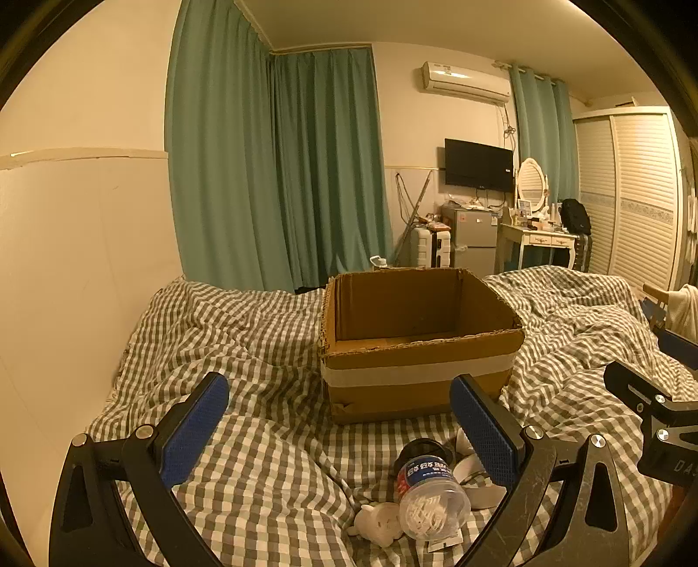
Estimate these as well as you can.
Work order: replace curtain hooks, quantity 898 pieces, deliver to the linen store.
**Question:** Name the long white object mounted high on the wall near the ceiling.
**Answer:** It is an air conditioner.

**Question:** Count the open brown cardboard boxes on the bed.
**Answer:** There is one open brown cardboard box on the bed.

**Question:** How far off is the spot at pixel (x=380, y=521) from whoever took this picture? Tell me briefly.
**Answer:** Maybe 19.5 cm.

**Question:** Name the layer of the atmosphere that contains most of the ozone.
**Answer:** The stratosphere

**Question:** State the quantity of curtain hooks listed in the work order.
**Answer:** The work order lists 898 pieces.

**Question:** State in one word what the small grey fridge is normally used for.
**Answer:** Cooling

